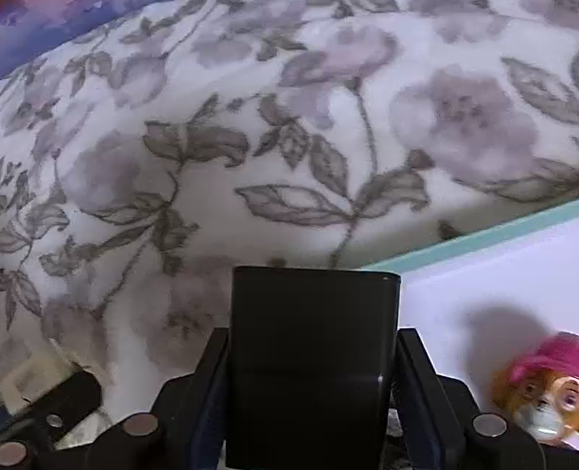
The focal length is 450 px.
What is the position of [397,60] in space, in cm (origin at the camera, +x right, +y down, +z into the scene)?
(5.7, -9.3, 22.3)

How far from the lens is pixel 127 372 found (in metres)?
0.22

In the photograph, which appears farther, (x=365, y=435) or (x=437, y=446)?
(x=365, y=435)

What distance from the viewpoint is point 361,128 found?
22.0 centimetres

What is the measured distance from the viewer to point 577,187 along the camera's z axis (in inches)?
6.93

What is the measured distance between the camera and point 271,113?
0.23 metres

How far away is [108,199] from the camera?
0.26 meters

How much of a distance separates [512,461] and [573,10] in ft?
0.83

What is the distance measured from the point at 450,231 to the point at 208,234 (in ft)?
0.38

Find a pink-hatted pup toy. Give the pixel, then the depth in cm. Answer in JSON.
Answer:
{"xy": [554, 390], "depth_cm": 12.3}

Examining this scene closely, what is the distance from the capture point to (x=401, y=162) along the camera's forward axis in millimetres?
208

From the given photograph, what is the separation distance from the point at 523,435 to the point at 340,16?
24.9 centimetres

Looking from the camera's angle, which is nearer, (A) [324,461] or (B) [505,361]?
(A) [324,461]

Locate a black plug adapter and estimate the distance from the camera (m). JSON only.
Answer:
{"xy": [312, 364], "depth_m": 0.105}

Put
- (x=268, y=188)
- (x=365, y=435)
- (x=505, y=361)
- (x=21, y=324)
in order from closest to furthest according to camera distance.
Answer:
(x=365, y=435) < (x=505, y=361) < (x=268, y=188) < (x=21, y=324)

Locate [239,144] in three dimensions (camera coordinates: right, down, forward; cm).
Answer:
(-2.7, -4.8, 23.9)

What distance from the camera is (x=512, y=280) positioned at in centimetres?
17.1

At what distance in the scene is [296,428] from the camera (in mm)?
104

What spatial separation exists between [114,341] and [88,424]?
0.05 metres
